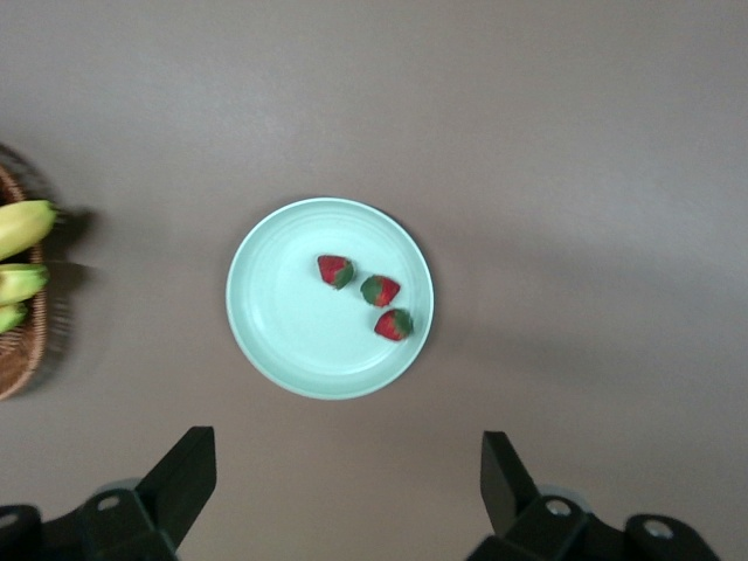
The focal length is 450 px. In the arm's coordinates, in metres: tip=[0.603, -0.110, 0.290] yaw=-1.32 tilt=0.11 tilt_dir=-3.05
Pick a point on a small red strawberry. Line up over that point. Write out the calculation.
Small red strawberry: at (380, 289)
Spot straight below the gripper: (371, 296)
Gap right in the picture ≈ 0.008 m
Gap up in the picture ≈ 0.007 m
Picture right, in the arm's axes = (cos(yaw), sin(yaw)) = (cos(-1.32), sin(-1.32)) = (0.248, -0.969)
Picture up, in the arm's axes = (-sin(yaw), cos(yaw)) = (0.969, 0.248)
Move = gap right * picture right + gap up * picture up = 0.008 * (0.248, -0.969) + 0.007 * (0.969, 0.248) = (0.009, -0.006) m
Goal = tip + move = (0.603, -0.110) + (0.009, -0.006) = (0.612, -0.116) m
Length of the move = sqrt(0.009^2 + (-0.006)^2) = 0.011 m
Lined up already (within 0.02 m)? 0.011 < 0.02, so yes
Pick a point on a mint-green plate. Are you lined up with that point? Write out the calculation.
Mint-green plate: at (305, 332)
Spot straight below the gripper: (371, 296)
Gap right in the picture ≈ -0.069 m
Gap up in the picture ≈ -0.042 m
Picture right, in the arm's axes = (cos(yaw), sin(yaw)) = (cos(-1.32), sin(-1.32)) = (0.248, -0.969)
Picture up, in the arm's axes = (-sin(yaw), cos(yaw)) = (0.969, 0.248)
Move = gap right * picture right + gap up * picture up = -0.069 * (0.248, -0.969) + (-0.042) * (0.969, 0.248) = (-0.058, 0.056) m
Goal = tip + move = (0.603, -0.110) + (-0.058, 0.056) = (0.545, -0.054) m
Length of the move = sqrt((-0.058)^2 + 0.056^2) = 0.081 m
Lined up (within 0.02 m)? 0.081 >= 0.02, so no
